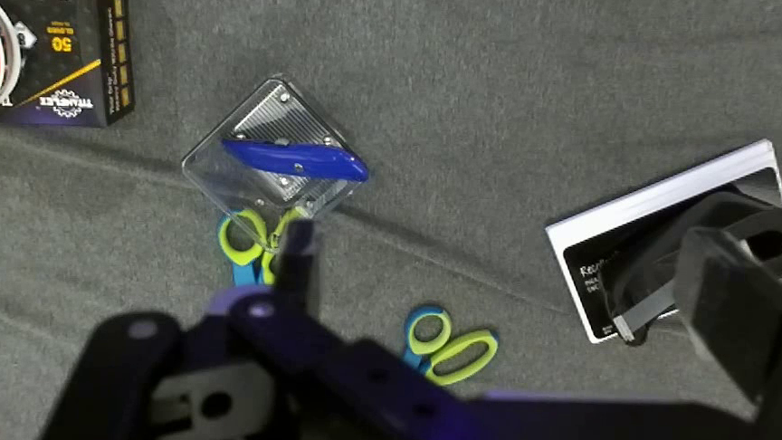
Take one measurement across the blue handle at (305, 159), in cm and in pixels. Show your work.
Physical size ~ 11.3 cm
Edge pixels: (227, 151), (365, 166)
Size in pixels = sqrt((365 - 227)**2 + (166 - 151)**2) = 139 px
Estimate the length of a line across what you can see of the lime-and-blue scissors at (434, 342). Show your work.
Physical size ~ 8.4 cm
Edge pixels: (405, 329), (484, 366)
Size in pixels = sqrt((484 - 405)**2 + (366 - 329)**2) = 87 px
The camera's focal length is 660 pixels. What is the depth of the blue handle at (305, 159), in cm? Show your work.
Distance from the camera = focal length * physical size / size in pixels = 660 * 11.3 / 139 = 53.7 cm
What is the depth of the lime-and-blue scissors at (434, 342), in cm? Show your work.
Distance from the camera = focal length * physical size / size in pixels = 660 * 8.4 / 87 = 63.7 cm
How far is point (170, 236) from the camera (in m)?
0.578
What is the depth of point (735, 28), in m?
0.519
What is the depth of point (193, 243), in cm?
58.1
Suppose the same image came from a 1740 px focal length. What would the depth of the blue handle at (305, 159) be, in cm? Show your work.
Distance from the camera = focal length * physical size / size in pixels = 1740 * 11.3 / 139 = 141.5 cm
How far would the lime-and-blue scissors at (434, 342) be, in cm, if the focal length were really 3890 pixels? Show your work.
Distance from the camera = focal length * physical size / size in pixels = 3890 * 8.4 / 87 = 375.6 cm
